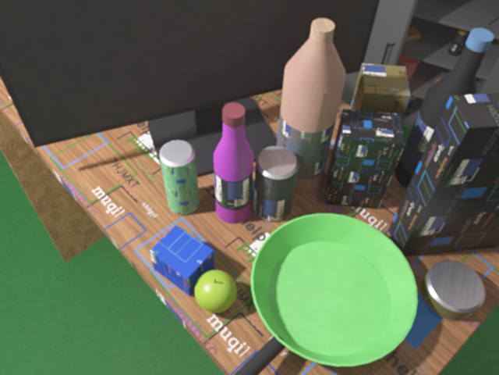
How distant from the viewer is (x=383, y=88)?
0.757 metres

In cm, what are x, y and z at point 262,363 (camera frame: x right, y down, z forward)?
(1.7, 22.7, 63.3)

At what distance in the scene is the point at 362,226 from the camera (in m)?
0.776

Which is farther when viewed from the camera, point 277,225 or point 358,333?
point 277,225

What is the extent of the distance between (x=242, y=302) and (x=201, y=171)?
0.836ft

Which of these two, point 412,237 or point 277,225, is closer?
point 412,237

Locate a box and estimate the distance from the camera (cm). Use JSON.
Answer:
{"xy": [363, 158], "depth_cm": 74.6}

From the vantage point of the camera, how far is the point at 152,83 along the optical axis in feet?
2.570

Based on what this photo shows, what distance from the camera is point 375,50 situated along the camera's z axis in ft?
6.343

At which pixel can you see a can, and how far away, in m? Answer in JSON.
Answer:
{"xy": [180, 176], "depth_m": 0.744}

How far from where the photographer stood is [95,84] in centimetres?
74.7

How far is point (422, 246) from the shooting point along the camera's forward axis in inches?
30.30

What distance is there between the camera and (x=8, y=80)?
2.267 ft

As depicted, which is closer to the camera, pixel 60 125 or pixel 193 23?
pixel 193 23

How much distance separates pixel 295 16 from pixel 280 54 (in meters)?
0.071

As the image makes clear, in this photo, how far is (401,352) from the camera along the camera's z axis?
69.7cm

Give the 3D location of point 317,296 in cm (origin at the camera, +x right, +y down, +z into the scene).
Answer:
(10.3, 16.4, 74.1)

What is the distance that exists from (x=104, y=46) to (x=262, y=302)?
432 millimetres

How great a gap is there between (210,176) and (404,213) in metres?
0.338
